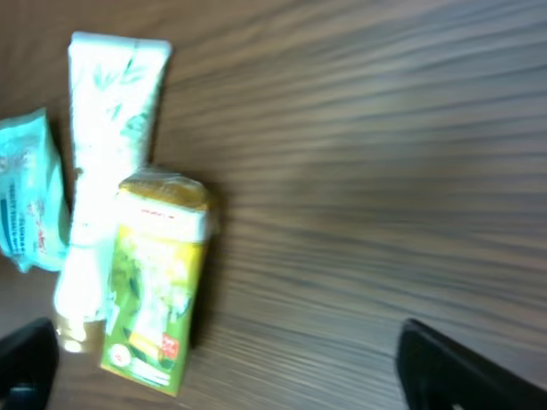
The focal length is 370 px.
Exchanging the tube with the teal packet seen at (17, 157), does the teal packet seen at (17, 157) travel toward the image's right or left side?
Answer:
Right.
Picture a shutter sliding down over the image from the top. Which gets covered first: the tube or the teal packet seen at (17, 157)?
Answer:
The tube.
If the teal packet seen at (17, 157) is struck on the side facing toward the tube, which way does it get knocked from the camera's view, left or right?
Answer:
Left.
